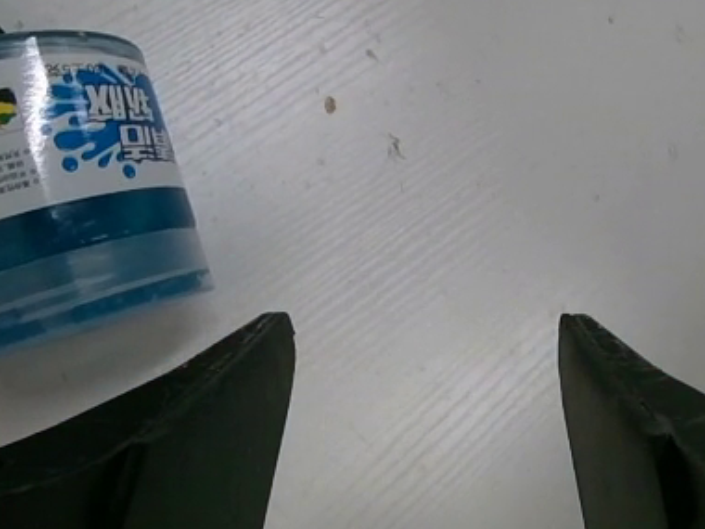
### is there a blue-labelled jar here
Yes

